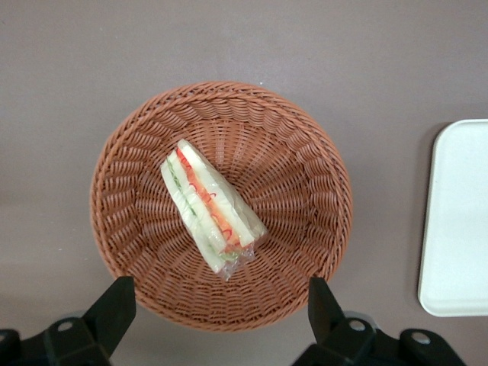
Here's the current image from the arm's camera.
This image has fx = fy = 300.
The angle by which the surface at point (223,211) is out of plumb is 45°.
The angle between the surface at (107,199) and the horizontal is 63°.
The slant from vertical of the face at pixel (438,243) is 89°.
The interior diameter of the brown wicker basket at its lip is 272 millimetres.
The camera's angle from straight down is 12°.
